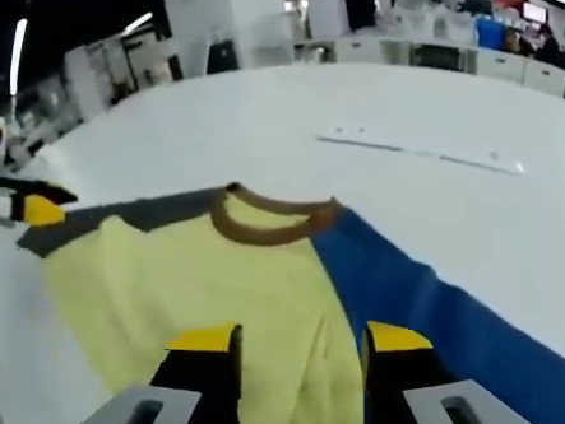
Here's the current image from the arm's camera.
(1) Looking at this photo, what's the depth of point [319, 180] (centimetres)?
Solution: approximately 30.0 centimeters
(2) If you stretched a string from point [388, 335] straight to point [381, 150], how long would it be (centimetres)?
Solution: approximately 28.5 centimeters
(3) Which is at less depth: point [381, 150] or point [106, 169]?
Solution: point [381, 150]
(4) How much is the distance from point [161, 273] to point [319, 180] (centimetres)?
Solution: approximately 19.3 centimeters
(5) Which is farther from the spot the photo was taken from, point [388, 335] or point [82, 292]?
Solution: point [82, 292]
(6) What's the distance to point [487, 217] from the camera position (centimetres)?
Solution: approximately 20.4 centimeters
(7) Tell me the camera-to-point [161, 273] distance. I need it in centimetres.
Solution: approximately 22.9 centimeters
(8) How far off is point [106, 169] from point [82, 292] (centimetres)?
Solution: approximately 36.5 centimeters
